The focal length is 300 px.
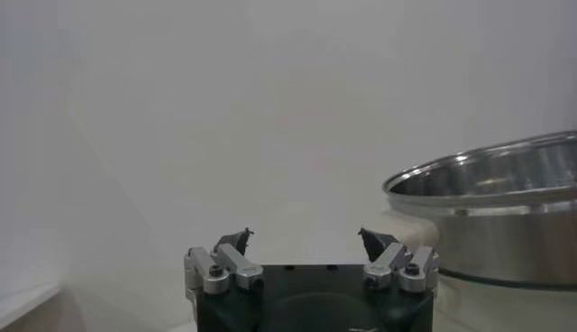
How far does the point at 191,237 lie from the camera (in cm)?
64.9

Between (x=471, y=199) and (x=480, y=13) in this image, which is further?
(x=480, y=13)

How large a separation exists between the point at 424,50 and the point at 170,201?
2.127 ft

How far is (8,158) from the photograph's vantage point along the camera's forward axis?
596mm

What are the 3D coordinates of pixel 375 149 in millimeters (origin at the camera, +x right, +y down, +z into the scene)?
(192, -40, 666)

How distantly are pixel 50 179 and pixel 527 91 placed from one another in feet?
3.537

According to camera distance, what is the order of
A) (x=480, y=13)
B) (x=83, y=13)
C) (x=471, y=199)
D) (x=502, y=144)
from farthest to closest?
(x=480, y=13) > (x=83, y=13) > (x=502, y=144) > (x=471, y=199)

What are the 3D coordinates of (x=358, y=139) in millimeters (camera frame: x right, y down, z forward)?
(152, -62, 661)

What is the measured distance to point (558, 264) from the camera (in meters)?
0.200

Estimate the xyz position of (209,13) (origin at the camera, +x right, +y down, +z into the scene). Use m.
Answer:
(-0.165, -0.313, 0.604)

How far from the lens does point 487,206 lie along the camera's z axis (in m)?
0.220

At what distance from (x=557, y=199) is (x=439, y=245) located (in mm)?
91

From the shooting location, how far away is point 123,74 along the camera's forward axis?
0.601 m

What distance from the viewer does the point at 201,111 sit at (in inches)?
24.56

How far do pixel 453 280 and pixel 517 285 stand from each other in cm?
4.6

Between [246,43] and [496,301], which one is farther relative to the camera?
[246,43]

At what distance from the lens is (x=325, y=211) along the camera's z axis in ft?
2.198

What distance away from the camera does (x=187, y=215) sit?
643 millimetres

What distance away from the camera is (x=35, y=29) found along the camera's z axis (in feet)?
1.885

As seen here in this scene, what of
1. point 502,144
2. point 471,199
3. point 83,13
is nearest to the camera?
point 471,199

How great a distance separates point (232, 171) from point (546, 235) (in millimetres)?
536

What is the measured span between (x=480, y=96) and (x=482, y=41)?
0.411 feet

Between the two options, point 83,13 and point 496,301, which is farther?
point 83,13
